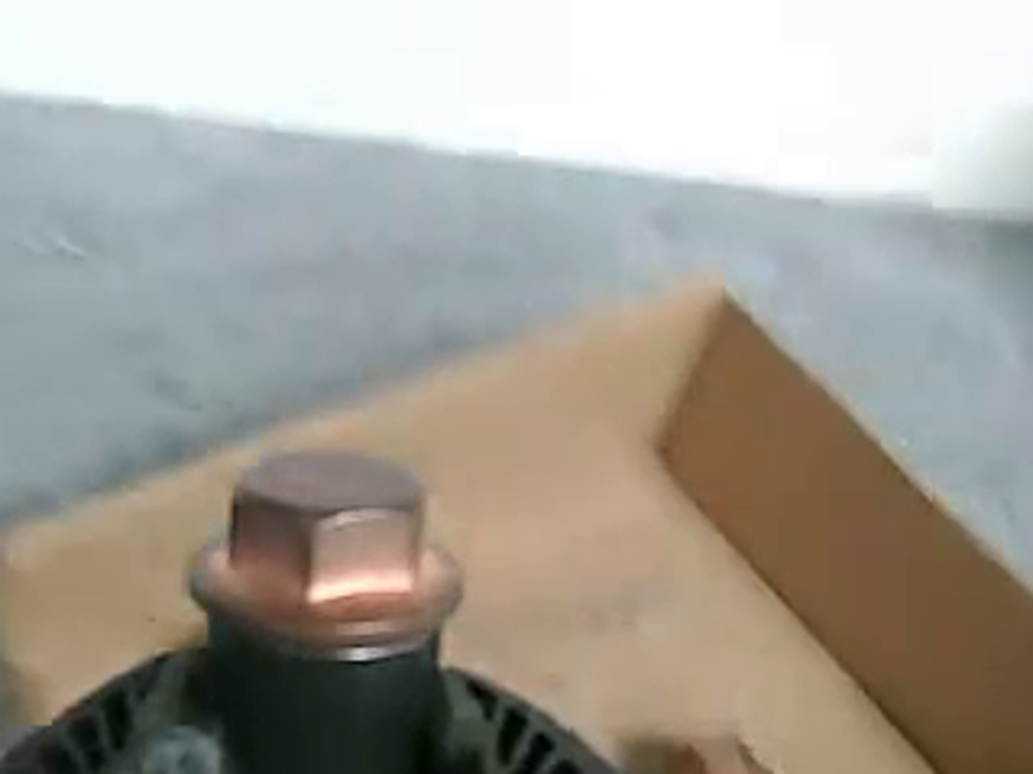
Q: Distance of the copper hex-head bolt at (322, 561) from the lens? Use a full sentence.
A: The copper hex-head bolt at (322, 561) appears at a camera distance of 10cm.
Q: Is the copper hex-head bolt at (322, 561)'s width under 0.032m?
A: yes
